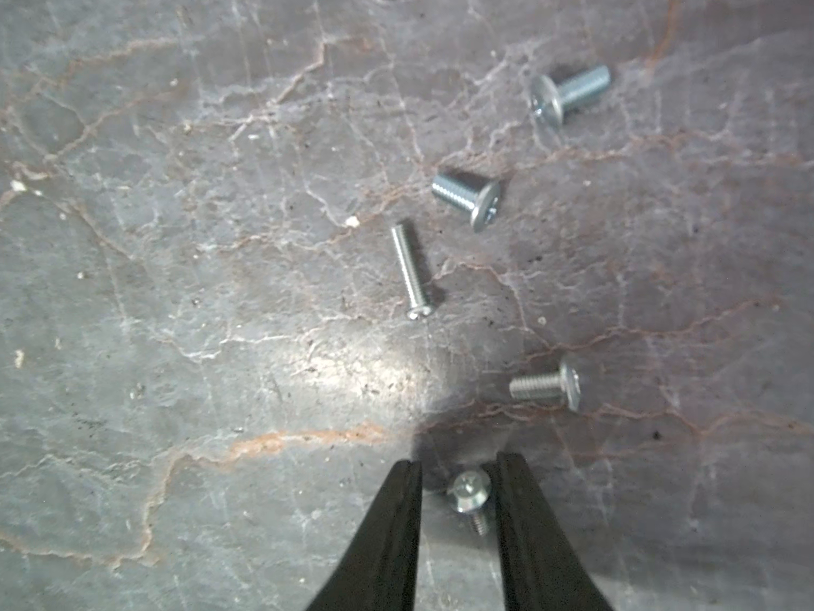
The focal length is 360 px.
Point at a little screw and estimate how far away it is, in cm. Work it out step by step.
Position in the image: (421, 309)
Endpoints: (391, 229), (422, 316)
Span in the image = sqrt((422 - 391)^2 + (316 - 229)^2) = 92 px
Actual span ≈ 2.2 cm
Depth = focal length * actual span / span in the image = 360 * 2.2 / 92 = 8.6 cm
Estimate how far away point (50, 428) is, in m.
0.12
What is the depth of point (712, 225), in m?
0.08
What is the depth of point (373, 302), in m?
0.10
